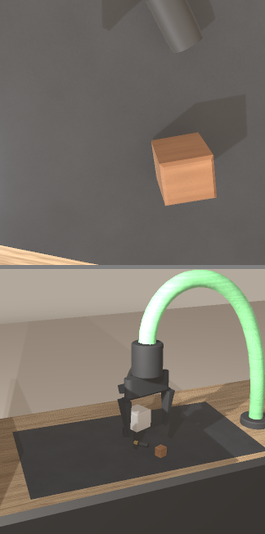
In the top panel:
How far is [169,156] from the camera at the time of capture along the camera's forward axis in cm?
15.8

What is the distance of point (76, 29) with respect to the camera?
0.153 meters

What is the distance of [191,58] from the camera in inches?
6.41

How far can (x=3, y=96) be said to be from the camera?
16.1 cm

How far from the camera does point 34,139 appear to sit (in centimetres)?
17.0

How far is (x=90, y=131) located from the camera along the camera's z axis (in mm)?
172

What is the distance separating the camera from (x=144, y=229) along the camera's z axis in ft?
0.645

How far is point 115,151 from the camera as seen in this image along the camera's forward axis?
0.177 meters
